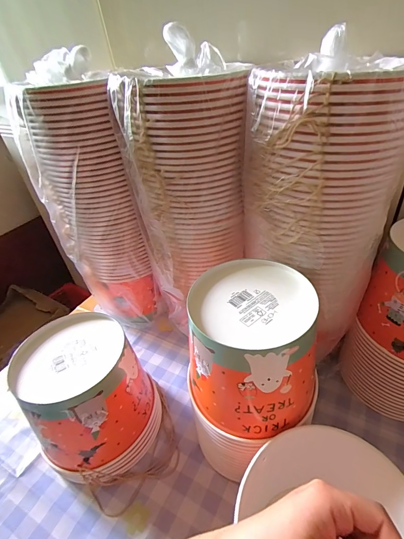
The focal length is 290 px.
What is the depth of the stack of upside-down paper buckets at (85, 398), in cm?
39.7
